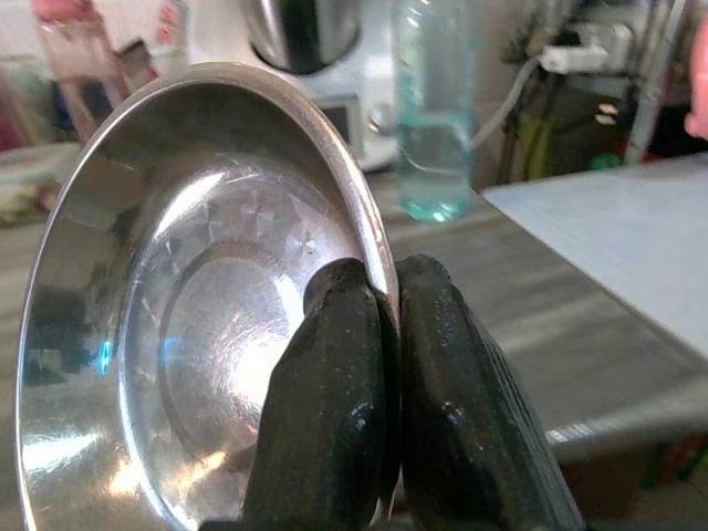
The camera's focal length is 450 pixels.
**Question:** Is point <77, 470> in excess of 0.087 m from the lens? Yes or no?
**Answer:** Yes.

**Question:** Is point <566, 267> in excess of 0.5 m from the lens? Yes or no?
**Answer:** No.

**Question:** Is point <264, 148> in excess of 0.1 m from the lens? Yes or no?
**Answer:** Yes.

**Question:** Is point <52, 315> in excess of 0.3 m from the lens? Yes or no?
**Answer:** No.

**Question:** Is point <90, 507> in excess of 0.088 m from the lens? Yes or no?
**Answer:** Yes.

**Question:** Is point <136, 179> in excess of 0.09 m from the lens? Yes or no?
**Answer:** Yes.

